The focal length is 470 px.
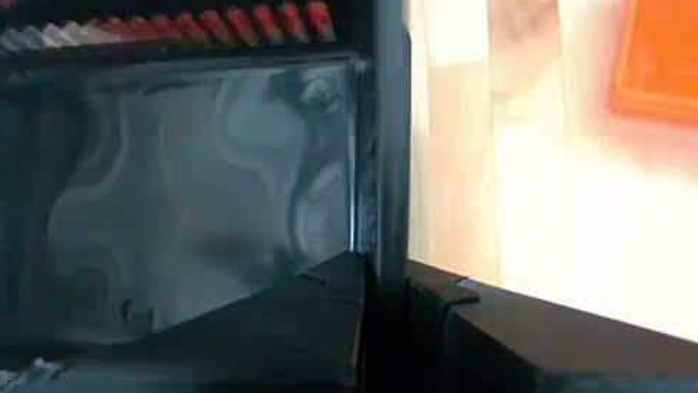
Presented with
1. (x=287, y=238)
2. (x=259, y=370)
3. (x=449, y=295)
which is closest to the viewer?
(x=259, y=370)

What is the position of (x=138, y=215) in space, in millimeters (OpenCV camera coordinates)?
(-91, 8, 198)

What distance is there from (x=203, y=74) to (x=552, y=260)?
23.5cm

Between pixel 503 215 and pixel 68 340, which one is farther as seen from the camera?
pixel 503 215

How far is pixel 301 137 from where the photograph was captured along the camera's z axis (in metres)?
0.190

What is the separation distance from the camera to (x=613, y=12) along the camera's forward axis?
1.053 feet

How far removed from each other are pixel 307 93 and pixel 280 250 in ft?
0.211

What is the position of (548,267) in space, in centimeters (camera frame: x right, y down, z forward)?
(12.4, 4.4, 30.0)

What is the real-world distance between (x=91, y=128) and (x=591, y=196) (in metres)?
0.288

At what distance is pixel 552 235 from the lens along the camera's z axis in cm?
30.3

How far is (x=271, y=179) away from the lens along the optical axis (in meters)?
0.190

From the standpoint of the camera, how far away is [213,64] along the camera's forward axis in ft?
0.654

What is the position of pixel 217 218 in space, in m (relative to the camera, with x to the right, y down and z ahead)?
(-0.054, 0.009, 0.192)

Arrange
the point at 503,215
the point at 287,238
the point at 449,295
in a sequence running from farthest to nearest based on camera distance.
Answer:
the point at 503,215
the point at 287,238
the point at 449,295

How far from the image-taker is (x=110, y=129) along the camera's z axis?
0.204 meters

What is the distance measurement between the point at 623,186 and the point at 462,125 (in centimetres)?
10.6

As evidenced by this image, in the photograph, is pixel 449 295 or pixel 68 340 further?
pixel 68 340

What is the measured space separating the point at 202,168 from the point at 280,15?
7.0cm

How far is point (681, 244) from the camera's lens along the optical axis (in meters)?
0.290

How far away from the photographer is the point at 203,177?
19.5 centimetres

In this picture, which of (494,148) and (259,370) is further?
(494,148)

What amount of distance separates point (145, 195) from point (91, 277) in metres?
0.043

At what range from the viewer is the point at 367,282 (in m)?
0.083
